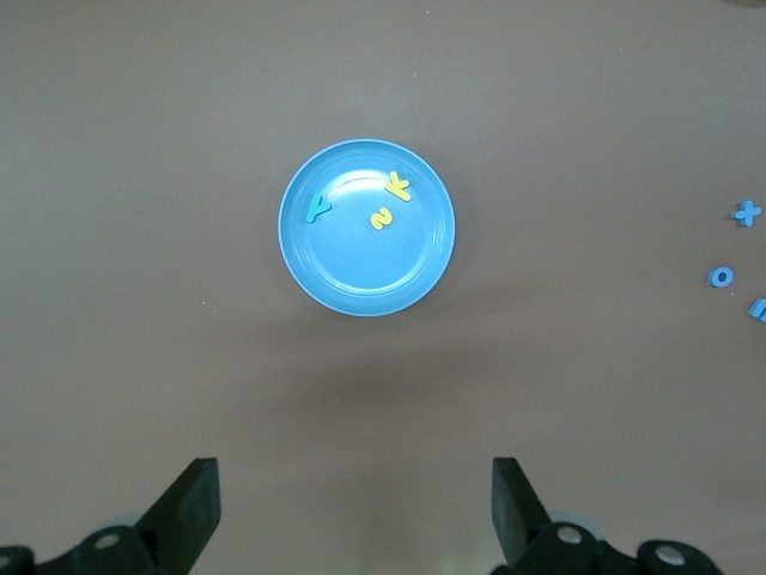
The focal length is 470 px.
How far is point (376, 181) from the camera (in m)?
0.529
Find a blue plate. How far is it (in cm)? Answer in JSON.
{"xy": [365, 212], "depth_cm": 53.6}
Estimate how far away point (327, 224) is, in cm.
53.8
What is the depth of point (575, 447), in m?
0.603
